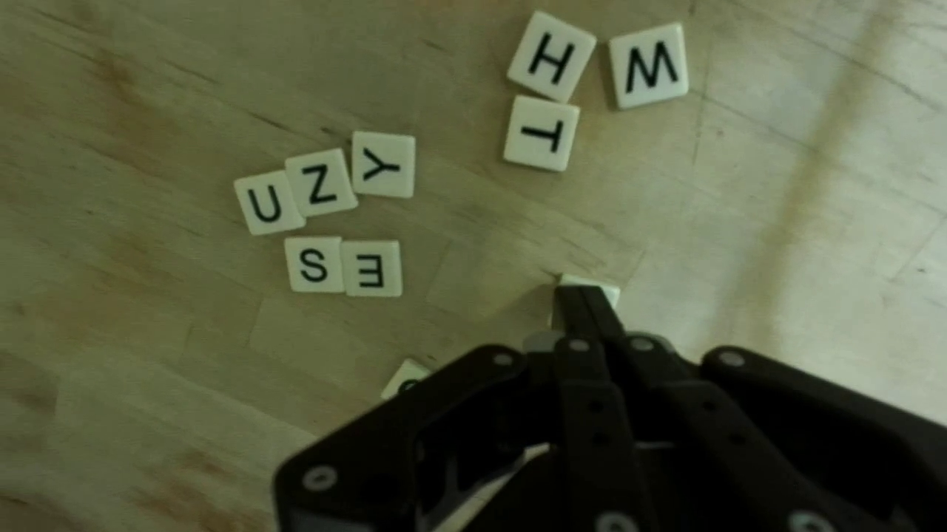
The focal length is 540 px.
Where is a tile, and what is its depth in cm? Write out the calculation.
Pixel: (557, 45)
Endpoints: (520, 43), (582, 71)
Apparent size = √((582 − 520)² + (71 − 43)²) = 68 px
Physical size ≈ 1.9 cm
Distance = focal length × physical size ÷ apparent size = 540 × 1.9 ÷ 68 = 15.1 cm
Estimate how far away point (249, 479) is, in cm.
21.7
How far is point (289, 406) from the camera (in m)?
0.203
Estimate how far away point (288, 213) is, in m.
0.172
